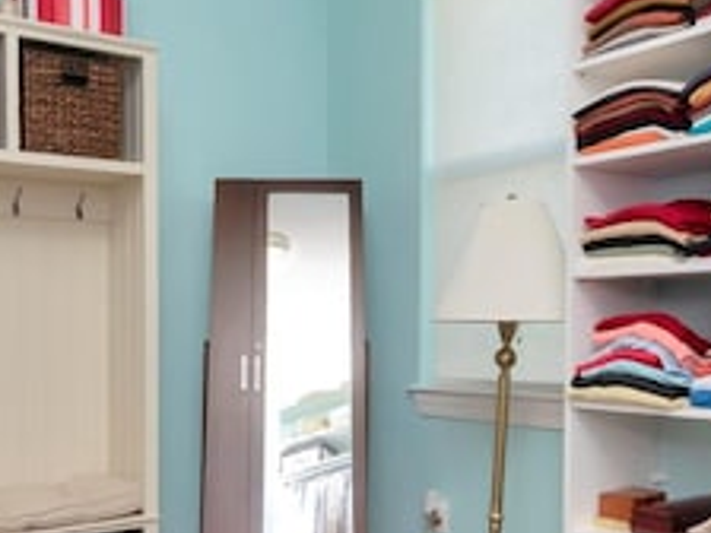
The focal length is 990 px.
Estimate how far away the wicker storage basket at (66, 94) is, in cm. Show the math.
Edge pixels: (73, 48), (73, 157)
Real size: about 28.2 cm
Size in pixels = 157 - 48 = 109 px
Distance from the camera = focal length * real size / size in pixels = 990 * 28.2 / 109 = 256.1 cm
